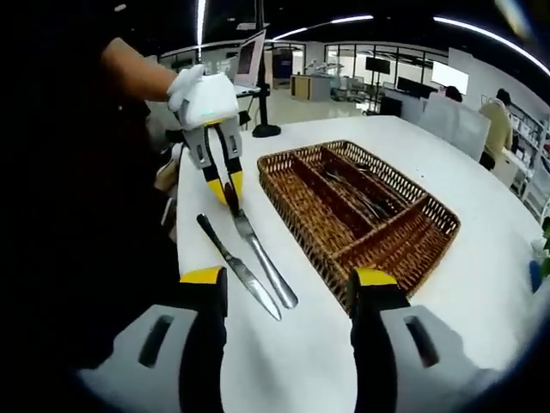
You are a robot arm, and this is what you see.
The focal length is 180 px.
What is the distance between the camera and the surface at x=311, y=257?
23.2cm.
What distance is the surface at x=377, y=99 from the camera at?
402.3cm.
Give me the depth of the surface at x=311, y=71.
487.0cm.
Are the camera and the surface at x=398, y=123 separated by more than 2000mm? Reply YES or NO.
NO.
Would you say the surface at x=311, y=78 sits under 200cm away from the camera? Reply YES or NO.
NO.
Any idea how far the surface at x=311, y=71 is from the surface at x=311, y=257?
612.4cm.
